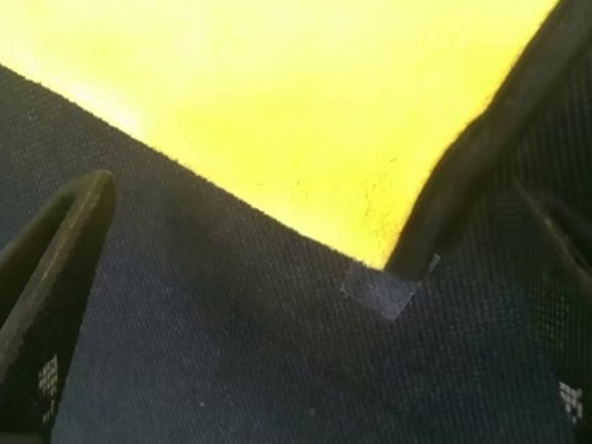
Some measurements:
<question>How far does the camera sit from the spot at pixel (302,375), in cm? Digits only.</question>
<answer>15.5</answer>
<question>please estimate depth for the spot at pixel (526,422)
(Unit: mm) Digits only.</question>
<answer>145</answer>
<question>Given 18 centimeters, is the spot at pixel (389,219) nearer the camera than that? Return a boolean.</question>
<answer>true</answer>
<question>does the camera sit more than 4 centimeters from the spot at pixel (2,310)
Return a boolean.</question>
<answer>true</answer>
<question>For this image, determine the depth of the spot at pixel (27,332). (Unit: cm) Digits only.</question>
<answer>7.7</answer>
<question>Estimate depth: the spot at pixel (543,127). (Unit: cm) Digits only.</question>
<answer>11.9</answer>
